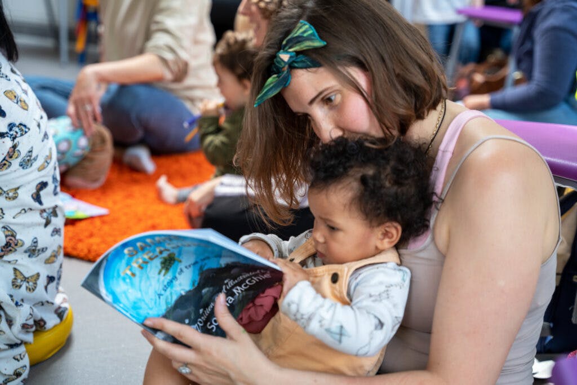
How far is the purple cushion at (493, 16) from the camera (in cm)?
345.7
